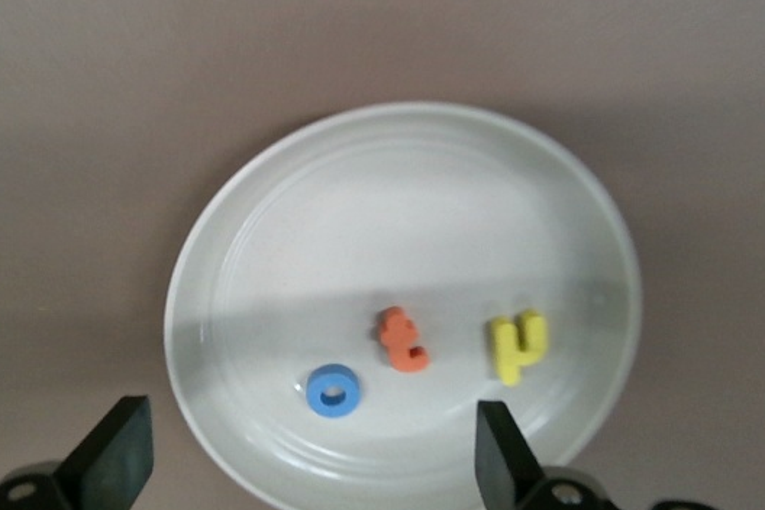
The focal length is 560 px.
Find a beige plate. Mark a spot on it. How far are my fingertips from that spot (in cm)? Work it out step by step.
Where the fingertips would meet: pixel (318, 413), depth ≈ 16.4 cm
Beige plate: pixel (251, 236), depth ≈ 23.6 cm
Forward = object depth - fingertip depth = 23.6 - 16.4 = 7.2 cm
Right of the fingertips ≈ -3.3 cm
Down from the fingertips ≈ -4.8 cm
Total distance = √(forward² + right² + down²) = √(7.2² + (-3.3)² + (-4.8)²) = 9.3 cm
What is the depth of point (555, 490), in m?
0.106
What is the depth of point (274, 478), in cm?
25.7
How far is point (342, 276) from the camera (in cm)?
24.7
